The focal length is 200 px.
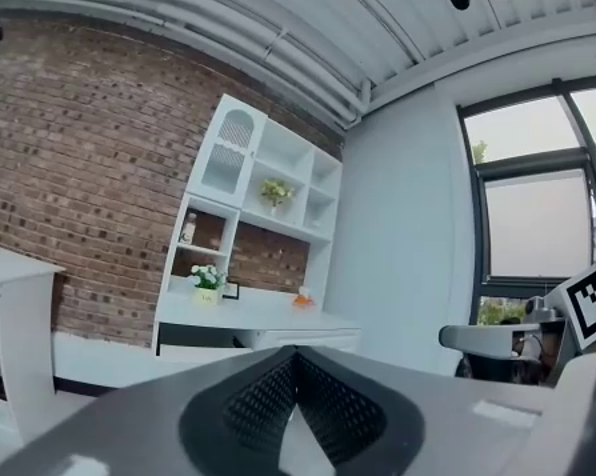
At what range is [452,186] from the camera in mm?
1136

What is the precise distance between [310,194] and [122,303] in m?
1.410

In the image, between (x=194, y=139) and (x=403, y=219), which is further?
(x=403, y=219)

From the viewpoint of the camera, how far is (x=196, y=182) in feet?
2.989

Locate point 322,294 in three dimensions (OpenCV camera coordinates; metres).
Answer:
(0.168, 0.391, 1.363)

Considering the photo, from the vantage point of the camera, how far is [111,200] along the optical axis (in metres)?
0.894

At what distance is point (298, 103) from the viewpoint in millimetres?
1780

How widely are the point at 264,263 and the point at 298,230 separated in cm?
37.9

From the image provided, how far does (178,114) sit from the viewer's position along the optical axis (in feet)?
3.709

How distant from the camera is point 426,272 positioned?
1146mm

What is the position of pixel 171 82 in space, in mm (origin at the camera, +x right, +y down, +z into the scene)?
(-883, -1117, 1088)

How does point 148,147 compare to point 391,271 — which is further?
point 391,271

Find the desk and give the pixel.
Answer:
(258, 320)

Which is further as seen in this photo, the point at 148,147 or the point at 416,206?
the point at 416,206

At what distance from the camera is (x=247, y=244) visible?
54.60 inches

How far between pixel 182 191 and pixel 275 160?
70.1cm

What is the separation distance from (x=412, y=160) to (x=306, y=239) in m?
1.057

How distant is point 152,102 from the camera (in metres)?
1.022
